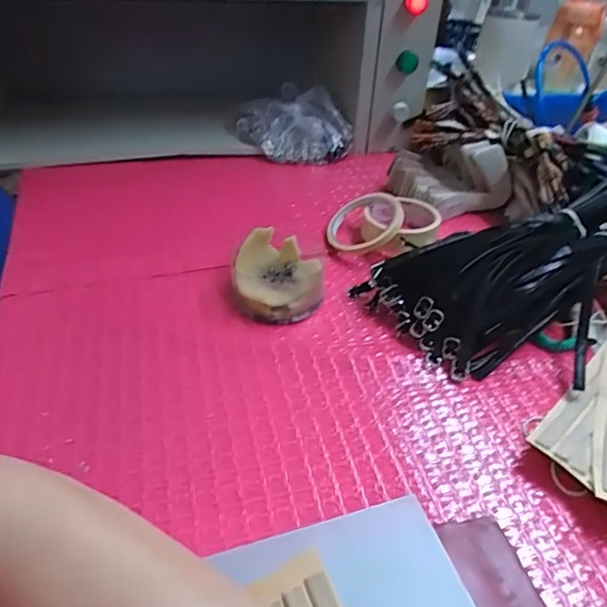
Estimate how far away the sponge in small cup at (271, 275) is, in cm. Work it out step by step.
Edge pixels: (272, 227), (272, 323)
Real size ≈ 9.8 cm
Size in pixels = 323 − 227 = 96 px
Focal length ≈ 520 px
Distance from the camera = focal length × real size ÷ size in pixels = 520 × 9.8 ÷ 96 = 53.1 cm
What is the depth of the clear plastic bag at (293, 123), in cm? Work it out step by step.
Edge pixels: (234, 125), (351, 125)
Real size ≈ 18.0 cm
Size in pixels = 351 − 234 = 117 px
Distance from the camera = focal length × real size ÷ size in pixels = 520 × 18.0 ÷ 117 = 80.0 cm
